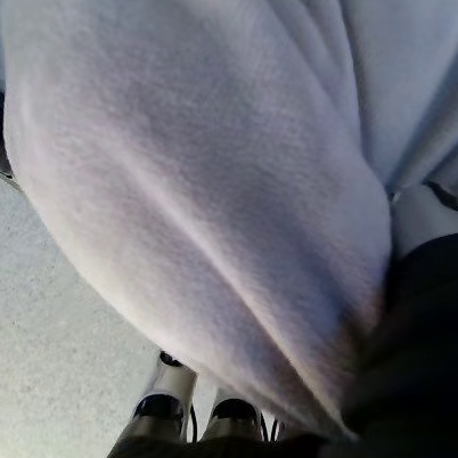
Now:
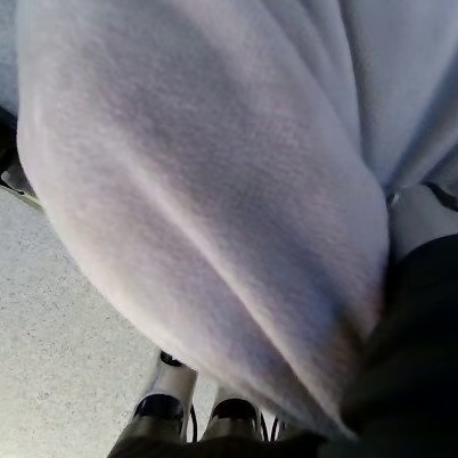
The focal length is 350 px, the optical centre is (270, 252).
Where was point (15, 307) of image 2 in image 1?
[0, 294]
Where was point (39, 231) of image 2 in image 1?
[29, 217]
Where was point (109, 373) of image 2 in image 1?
[95, 369]
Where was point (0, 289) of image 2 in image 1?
out of view
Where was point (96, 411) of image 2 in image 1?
[79, 409]
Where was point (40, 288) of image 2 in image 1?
[27, 277]
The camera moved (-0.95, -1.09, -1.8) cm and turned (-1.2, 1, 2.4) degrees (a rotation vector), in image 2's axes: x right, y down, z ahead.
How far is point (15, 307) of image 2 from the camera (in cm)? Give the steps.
In image 1: (0, 294)
Lens distortion: small
With the camera's turn undone = (0, 294) rotated by (1.2, -1, -2.4) degrees = (-7, 299)
Shift in x = -7 - 15 = -22 px
Pixels from centre = -7 - 270 = -277 px
Depth = (focal length * move right - pixels from centre * move ahead) / shift = (350 * (-0.95) - (-277) * (-1.8)) / (-22) = (-332.5 - 498.6) / (-22) = -831.1 / (-22) = 37.8 cm
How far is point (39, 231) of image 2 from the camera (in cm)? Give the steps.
In image 1: (29, 217)
Lens distortion: small
With the camera's turn undone = (29, 217) rotated by (1.2, -1, -2.4) degrees = (18, 220)
Shift in x = 18 - 39 = -21 px
Pixels from centre = 18 - 270 = -252 px
Depth = (focal length * move right - pixels from centre * move ahead) / shift = (350 * (-0.95) - (-252) * (-1.8)) / (-21) = (-332.5 - 453.6) / (-21) = -786.1 / (-21) = 37.4 cm
